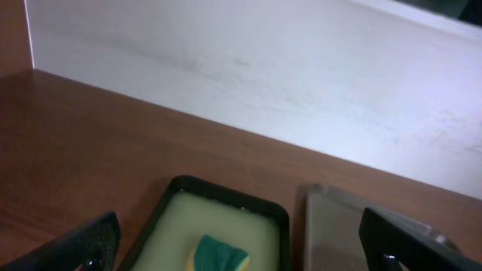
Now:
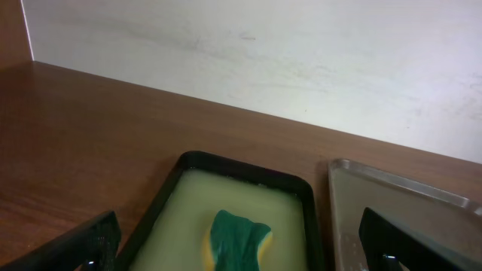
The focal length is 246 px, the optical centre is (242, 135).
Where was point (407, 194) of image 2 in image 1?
hidden
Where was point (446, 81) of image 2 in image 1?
[422, 115]
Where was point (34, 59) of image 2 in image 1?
[34, 66]
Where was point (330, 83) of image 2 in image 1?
[317, 110]
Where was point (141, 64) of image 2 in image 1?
[139, 79]
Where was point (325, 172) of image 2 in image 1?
[304, 197]
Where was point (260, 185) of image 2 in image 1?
[242, 209]
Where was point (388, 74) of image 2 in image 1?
[370, 105]
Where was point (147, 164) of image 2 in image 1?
[140, 183]
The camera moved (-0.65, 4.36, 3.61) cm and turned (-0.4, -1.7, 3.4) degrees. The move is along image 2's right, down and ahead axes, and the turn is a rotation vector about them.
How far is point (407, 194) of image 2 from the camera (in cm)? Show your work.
Same point in image 1: hidden, so can't triangulate
Depth ≈ 45.3 cm
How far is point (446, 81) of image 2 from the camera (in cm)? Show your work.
Same point in image 1: (422, 115)
Lens distortion: small
Corrected for the turn = (422, 115) rotated by (0.4, 1.7, -3.4) degrees = (432, 102)
Disparity in y = 102 − 81 = 21 px
Pixels from centre = 102 − 135 = -33 px
Depth = (focal length × move down − pixels from centre × move ahead) / disparity = (246 × 4.36 − (-33) × 3.61) / 21 = (1072.56 − (-119.13)) / 21 = 1191.69 / 21 = 56.7 cm
